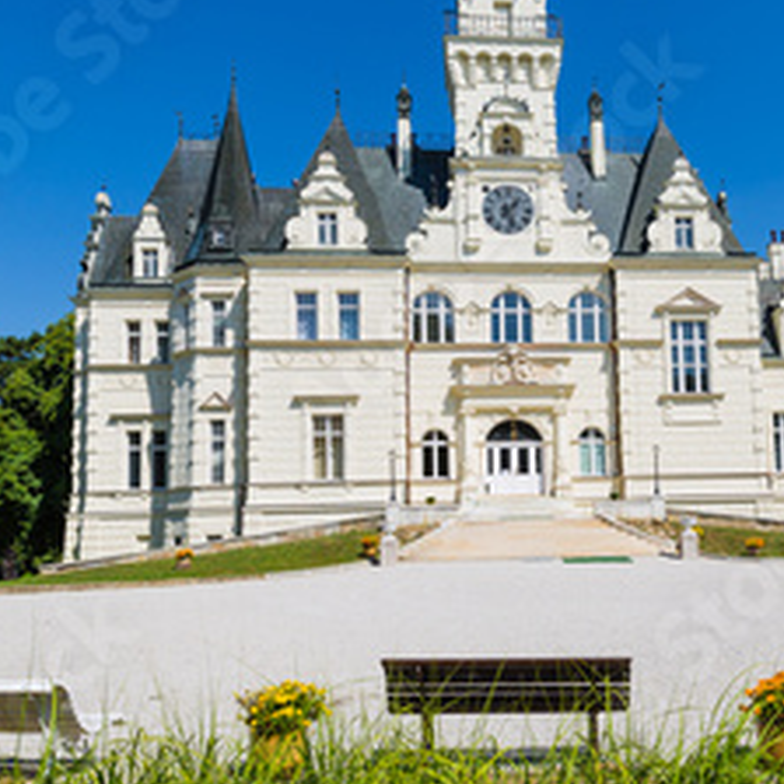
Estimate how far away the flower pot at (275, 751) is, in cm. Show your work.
Edge pixels: (250, 754), (307, 754)
Real span ≈ 34.1 cm
Apparent span = 307 - 250 = 57 px
Focal length ≈ 1180 px
Depth = focal length * real span / apparent span = 1180 * 34.1 / 57 = 705.9 cm
